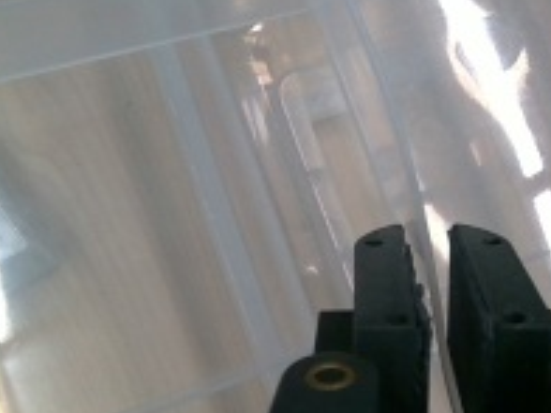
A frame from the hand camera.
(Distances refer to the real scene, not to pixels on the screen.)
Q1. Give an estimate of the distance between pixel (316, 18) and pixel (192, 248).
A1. approx 11.8 centimeters

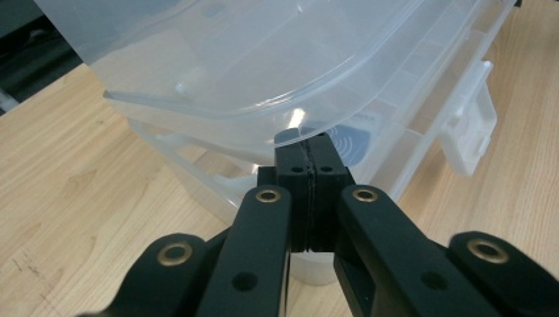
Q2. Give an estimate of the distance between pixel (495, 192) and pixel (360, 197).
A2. approx 24.7 centimeters

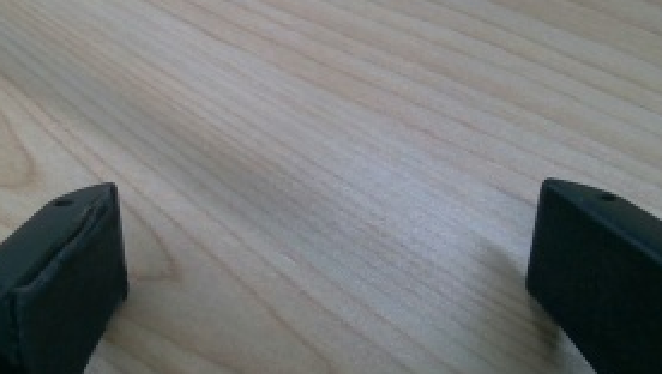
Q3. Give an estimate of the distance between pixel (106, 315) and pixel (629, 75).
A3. approx 13.4 centimeters

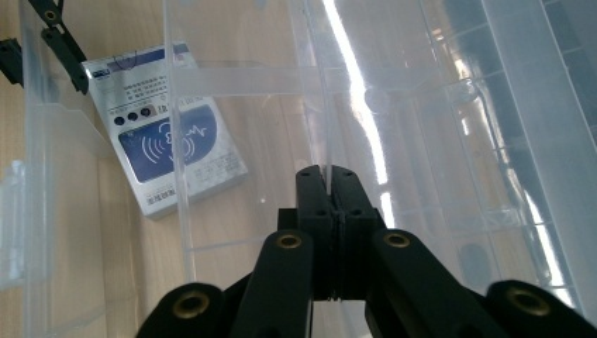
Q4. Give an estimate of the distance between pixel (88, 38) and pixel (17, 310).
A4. approx 23.7 centimeters

